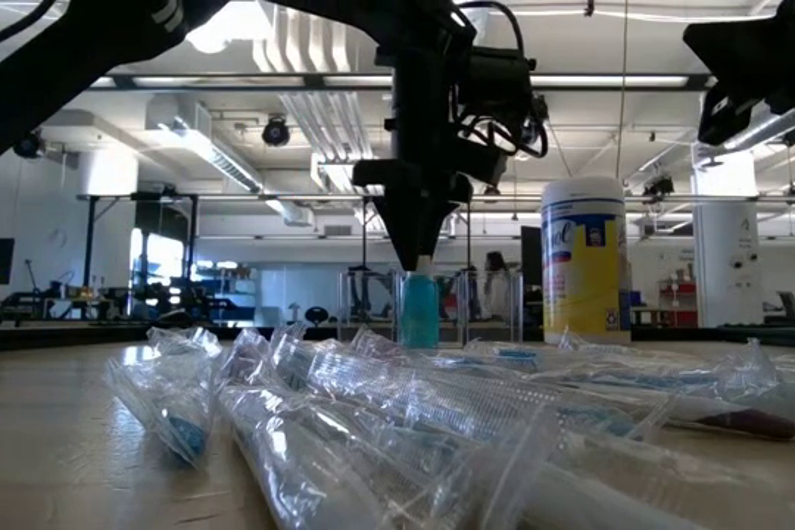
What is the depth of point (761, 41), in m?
0.372
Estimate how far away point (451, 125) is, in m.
0.475
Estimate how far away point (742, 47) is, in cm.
36.7
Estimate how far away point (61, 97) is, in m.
0.421
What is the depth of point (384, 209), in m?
0.454
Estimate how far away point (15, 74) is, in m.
0.391
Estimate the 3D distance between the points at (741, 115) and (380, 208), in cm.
34.0
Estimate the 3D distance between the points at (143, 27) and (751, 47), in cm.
50.0
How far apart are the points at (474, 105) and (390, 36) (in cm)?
10.2
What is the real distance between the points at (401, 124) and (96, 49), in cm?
26.6
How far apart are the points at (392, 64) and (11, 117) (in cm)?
32.7
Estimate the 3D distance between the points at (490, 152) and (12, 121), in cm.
40.4
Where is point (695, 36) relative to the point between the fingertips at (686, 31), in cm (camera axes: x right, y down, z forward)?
0.3, 0.7, -0.7
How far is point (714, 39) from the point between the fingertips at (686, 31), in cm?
2.2
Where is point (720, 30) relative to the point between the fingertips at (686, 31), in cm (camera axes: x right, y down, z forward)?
2.1, 0.4, -1.0
